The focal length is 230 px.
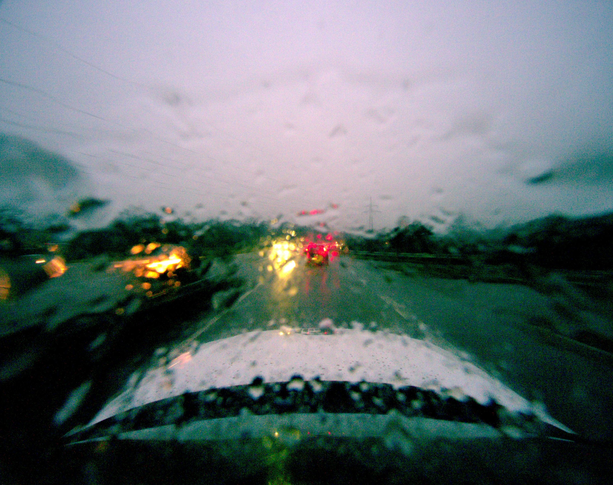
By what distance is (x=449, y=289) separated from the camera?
7734mm

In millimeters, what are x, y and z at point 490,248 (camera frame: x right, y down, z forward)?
(16067, 670, 20502)

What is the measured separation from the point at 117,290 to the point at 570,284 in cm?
1653

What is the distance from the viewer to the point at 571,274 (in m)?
9.84

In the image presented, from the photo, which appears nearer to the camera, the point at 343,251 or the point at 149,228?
the point at 343,251

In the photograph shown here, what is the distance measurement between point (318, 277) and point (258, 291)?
6.76m

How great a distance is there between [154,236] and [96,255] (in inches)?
372

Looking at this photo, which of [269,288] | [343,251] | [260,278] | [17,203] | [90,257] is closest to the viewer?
[17,203]

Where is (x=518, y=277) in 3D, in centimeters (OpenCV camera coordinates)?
(899, 154, 993)

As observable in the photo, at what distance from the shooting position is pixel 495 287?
851 cm

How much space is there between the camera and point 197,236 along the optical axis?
166 ft

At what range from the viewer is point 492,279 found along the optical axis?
986 centimetres

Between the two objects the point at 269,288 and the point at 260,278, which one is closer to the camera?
the point at 269,288

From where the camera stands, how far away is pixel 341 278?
9399 millimetres

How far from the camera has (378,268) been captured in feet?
44.0

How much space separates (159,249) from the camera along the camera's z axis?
10357mm

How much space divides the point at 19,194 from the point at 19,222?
1.11 ft

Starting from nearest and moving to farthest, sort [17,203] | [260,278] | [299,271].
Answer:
[17,203] → [260,278] → [299,271]

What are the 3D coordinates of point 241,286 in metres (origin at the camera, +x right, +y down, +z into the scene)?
(-2.29, 1.48, 7.59)

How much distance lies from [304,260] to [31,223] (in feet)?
37.9

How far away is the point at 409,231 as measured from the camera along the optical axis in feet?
65.2

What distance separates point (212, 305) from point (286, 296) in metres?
1.93

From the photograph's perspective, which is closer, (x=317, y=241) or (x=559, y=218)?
(x=317, y=241)
